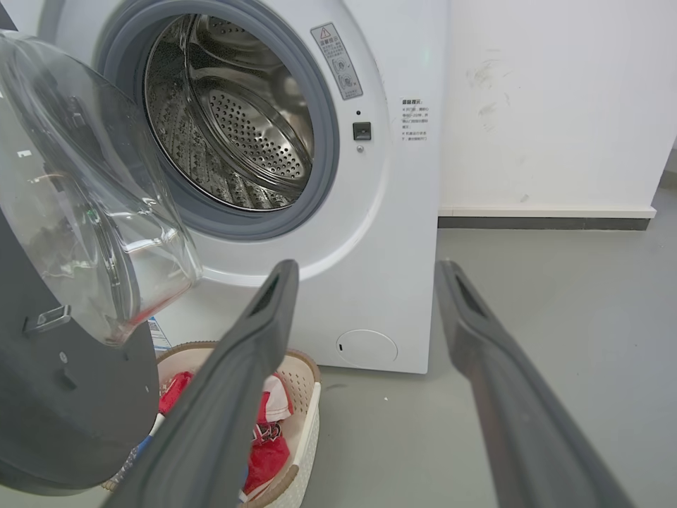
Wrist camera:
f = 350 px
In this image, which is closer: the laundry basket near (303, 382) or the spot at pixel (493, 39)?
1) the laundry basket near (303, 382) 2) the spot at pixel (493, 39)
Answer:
1
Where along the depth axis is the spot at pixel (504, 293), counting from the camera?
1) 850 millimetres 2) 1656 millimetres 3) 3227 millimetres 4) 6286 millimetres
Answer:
1
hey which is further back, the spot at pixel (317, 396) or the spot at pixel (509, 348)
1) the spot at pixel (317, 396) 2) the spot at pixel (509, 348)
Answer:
1
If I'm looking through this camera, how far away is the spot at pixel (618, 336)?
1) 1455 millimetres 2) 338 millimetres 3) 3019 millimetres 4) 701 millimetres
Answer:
4
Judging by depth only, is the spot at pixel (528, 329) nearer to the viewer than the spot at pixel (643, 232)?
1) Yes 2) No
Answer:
1
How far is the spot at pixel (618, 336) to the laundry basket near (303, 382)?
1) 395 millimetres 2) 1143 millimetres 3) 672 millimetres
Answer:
3
